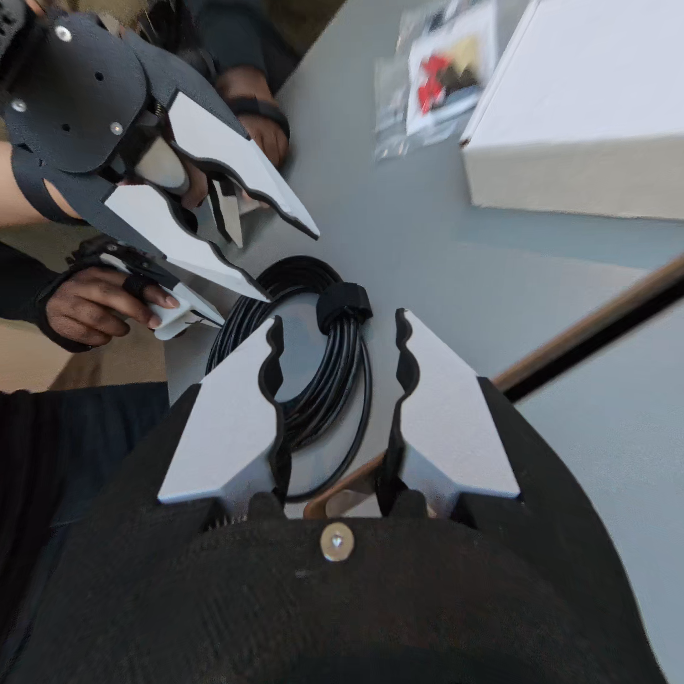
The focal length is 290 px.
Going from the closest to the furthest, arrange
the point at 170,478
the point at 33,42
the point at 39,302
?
the point at 170,478 < the point at 33,42 < the point at 39,302

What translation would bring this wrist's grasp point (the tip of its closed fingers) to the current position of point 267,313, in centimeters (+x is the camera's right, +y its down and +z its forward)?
(-8.3, -1.9, 17.3)

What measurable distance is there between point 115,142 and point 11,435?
284 mm

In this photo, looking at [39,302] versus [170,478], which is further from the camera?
[39,302]

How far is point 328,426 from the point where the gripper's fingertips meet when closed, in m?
0.11

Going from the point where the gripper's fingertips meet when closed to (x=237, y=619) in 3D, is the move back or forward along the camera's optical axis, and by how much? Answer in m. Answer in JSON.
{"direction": "back", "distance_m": 0.111}

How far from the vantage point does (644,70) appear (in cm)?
13.9

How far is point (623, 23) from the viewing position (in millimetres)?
150

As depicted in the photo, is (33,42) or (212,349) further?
(212,349)

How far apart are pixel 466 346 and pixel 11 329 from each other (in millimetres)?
3824

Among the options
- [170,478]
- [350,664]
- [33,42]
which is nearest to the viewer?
[350,664]

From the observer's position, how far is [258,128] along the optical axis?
1.094ft

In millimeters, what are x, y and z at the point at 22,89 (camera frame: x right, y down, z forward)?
(-156, -123, 140)

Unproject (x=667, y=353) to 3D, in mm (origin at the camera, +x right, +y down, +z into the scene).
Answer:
(166, 6, 146)

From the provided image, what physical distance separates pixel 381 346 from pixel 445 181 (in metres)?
0.15

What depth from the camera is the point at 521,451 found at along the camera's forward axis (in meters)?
0.07

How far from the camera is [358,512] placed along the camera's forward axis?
0.21 meters

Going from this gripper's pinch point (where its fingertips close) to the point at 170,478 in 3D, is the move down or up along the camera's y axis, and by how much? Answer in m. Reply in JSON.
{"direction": "down", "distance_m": 0.044}

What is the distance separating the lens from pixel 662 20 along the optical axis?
140 millimetres

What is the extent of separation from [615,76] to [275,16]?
365.7 cm

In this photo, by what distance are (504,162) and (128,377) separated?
107.93 inches

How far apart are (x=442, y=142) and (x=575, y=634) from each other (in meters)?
0.32

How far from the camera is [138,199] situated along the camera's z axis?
16.0 centimetres

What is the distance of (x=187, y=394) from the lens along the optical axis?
8.7 cm

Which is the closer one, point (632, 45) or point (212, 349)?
point (632, 45)

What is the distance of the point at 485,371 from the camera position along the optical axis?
190 millimetres

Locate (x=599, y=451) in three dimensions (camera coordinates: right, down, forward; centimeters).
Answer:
(13.5, 5.8, 15.0)
